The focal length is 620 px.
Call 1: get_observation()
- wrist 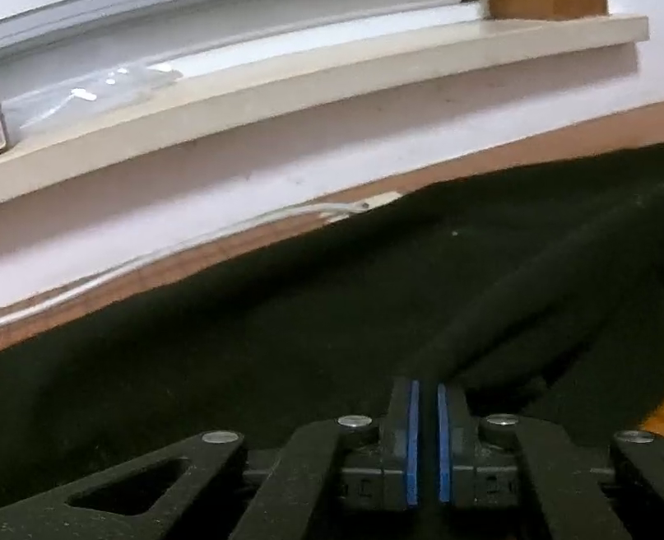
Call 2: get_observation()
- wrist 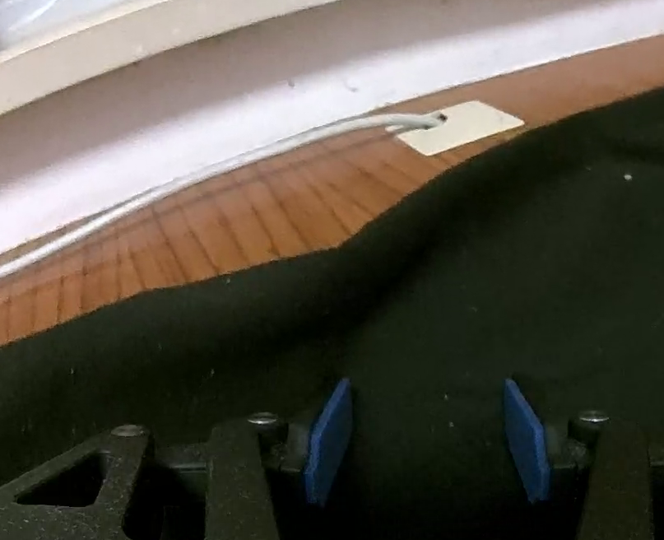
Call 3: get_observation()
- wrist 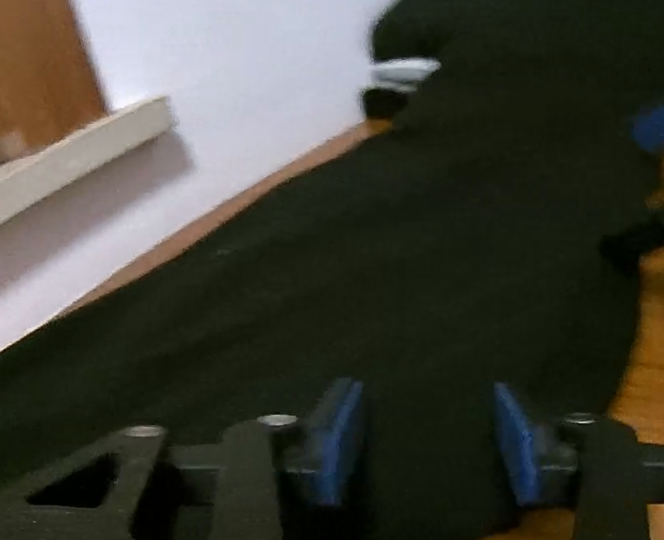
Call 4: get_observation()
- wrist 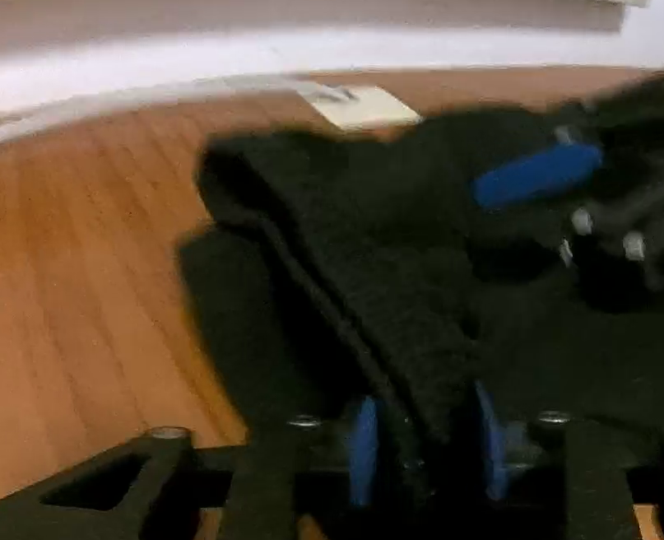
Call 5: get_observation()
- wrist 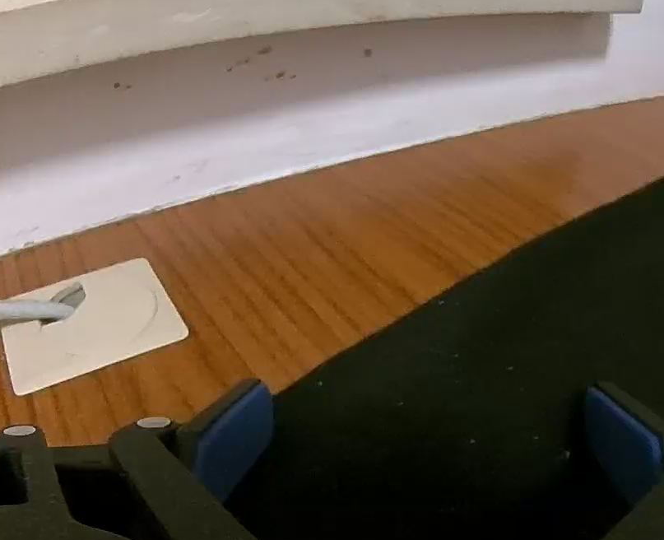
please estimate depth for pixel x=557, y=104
Somewhere near 40.3 cm.
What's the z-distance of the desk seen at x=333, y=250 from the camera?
Maybe 26.0 cm.
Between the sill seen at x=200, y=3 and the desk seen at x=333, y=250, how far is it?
It's about 11.4 cm.
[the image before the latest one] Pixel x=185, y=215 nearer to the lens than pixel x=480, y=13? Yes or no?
Yes
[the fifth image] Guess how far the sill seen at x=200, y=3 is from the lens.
The sill seen at x=200, y=3 sits about 20.4 cm away.
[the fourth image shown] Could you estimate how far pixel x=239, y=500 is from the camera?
About 8.1 cm.
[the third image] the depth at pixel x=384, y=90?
63.3 cm.
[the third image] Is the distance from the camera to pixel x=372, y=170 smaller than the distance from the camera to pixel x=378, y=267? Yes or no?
No
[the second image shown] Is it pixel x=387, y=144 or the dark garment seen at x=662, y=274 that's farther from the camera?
Pixel x=387, y=144 is further away.
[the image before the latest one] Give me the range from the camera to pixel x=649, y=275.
Pixel x=649, y=275 sits about 18.1 cm away.
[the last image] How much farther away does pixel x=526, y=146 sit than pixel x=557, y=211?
It's 6.5 cm deeper.
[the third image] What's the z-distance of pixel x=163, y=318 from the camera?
Its depth is about 29.6 cm.
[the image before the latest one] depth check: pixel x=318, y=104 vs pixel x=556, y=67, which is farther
Pixel x=556, y=67 is further.
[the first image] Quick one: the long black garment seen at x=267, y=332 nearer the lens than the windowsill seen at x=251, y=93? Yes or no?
Yes
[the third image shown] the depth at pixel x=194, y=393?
Somewhere near 23.6 cm.
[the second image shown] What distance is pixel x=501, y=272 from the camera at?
Maybe 17.6 cm.
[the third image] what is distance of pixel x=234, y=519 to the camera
Somewhere near 7.3 cm.
